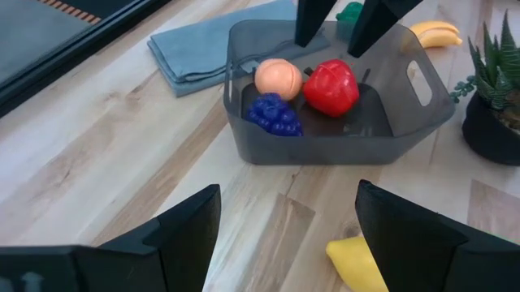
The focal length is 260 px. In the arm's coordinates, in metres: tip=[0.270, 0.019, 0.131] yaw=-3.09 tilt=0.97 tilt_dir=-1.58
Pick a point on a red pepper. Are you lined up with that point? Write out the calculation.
Red pepper: pixel (331, 87)
Going straight down, the gripper lands at: (261, 266)
Error right in the image: about 0.069 m
Error up in the image: about 0.165 m
Image right, in the arm's axes = (cos(yaw), sin(yaw)) = (cos(-3.09), sin(-3.09)) = (-0.999, -0.052)
Image up, in the arm's axes = (-sin(yaw), cos(yaw)) = (0.052, -0.999)
Move = error right * image right + error up * image up = 0.069 * (-0.999, -0.052) + 0.165 * (0.052, -0.999) = (-0.060, -0.168) m
Target = tip + move = (0.270, 0.019) + (-0.060, -0.168) = (0.210, -0.149) m
Distance to move = sqrt((-0.060)^2 + (-0.168)^2) = 0.178 m
Lined up (within 0.02 m)? 0.178 >= 0.02, so no
